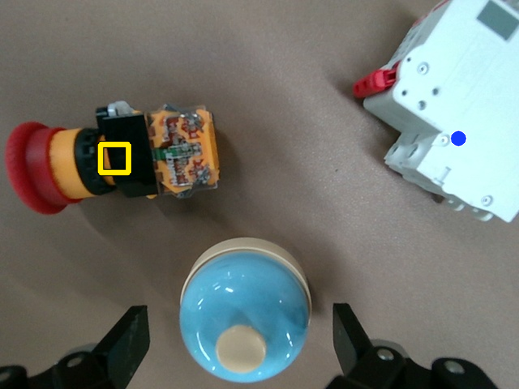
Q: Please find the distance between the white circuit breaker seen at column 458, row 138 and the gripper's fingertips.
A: The gap is 126 millimeters.
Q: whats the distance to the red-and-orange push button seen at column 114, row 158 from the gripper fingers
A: That's about 98 millimeters.
